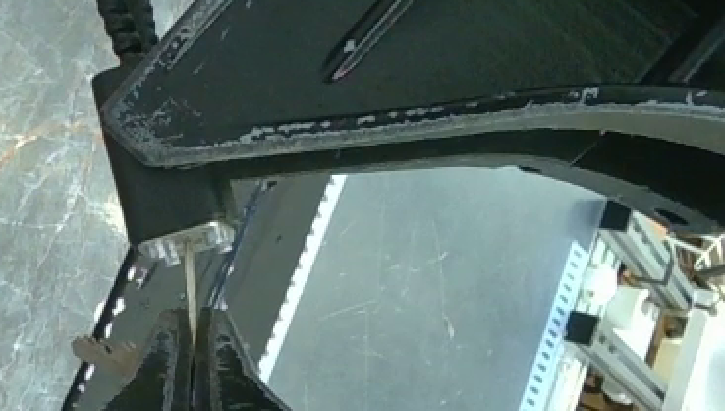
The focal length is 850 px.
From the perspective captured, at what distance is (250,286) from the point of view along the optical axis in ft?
1.535

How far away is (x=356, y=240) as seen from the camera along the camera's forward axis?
542mm

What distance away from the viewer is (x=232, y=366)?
10.8cm

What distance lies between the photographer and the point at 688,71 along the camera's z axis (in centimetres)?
13.2

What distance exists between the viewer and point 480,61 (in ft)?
0.454

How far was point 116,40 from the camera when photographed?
0.469 feet

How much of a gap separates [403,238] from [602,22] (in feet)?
1.474

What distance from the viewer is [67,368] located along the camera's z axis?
377 mm

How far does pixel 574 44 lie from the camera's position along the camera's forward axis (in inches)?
5.49

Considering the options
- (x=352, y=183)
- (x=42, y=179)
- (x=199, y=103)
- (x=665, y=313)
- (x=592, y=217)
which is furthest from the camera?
(x=665, y=313)

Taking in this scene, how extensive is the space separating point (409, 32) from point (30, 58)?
25.1cm

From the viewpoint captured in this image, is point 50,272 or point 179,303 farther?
point 179,303

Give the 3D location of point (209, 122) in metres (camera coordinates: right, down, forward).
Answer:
(-0.025, -0.013, 0.134)

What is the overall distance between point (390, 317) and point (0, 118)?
322 millimetres

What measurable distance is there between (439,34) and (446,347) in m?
0.534

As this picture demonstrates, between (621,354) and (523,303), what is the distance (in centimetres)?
20.0

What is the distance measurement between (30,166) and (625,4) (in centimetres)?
27.5

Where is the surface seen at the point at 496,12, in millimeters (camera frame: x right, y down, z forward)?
(20, -30, 139)

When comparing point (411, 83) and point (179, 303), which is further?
point (179, 303)

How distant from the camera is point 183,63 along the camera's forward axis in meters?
0.134

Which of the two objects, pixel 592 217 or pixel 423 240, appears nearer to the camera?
pixel 423 240

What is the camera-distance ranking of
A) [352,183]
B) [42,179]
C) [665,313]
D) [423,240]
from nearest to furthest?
1. [42,179]
2. [352,183]
3. [423,240]
4. [665,313]

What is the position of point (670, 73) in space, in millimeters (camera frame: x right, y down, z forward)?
(44, -19, 133)
